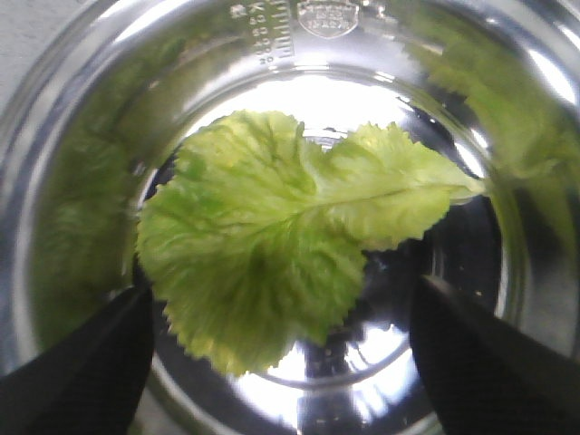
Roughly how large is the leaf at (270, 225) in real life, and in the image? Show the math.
Physical span ≈ 14.3 cm
Opposite edges: (170, 322), (374, 126)
Span in pixels = √((374 - 170)² + (322 - 126)²) = 283 px
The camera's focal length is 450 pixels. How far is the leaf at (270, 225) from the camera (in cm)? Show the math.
Depth = focal length × physical span / span in pixels = 450 × 14.3 / 283 = 22.7 cm
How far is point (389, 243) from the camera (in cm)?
21.7
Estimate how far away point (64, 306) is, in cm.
18.5
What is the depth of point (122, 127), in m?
0.206
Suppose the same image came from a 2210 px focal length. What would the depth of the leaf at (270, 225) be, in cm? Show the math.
Depth = focal length × physical span / span in pixels = 2210 × 14.3 / 283 = 111.7 cm
